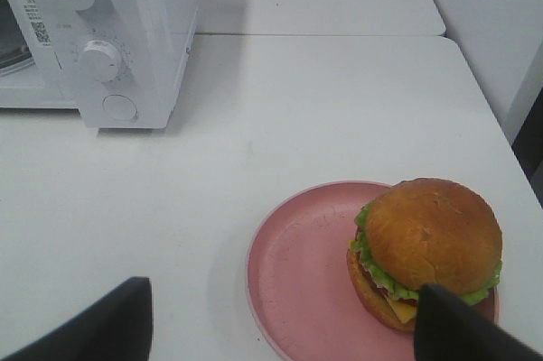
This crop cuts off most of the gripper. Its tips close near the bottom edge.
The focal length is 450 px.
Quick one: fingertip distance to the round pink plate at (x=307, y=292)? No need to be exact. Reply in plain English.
Close to 27 cm.
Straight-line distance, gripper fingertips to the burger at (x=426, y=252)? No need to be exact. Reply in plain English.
It's 19 cm.
